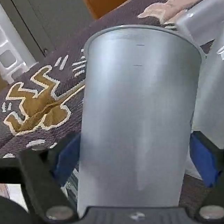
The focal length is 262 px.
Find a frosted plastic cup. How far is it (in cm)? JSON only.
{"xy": [139, 106], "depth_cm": 12.4}
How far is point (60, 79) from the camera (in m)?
0.454
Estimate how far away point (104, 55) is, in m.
0.134
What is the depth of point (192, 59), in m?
0.138
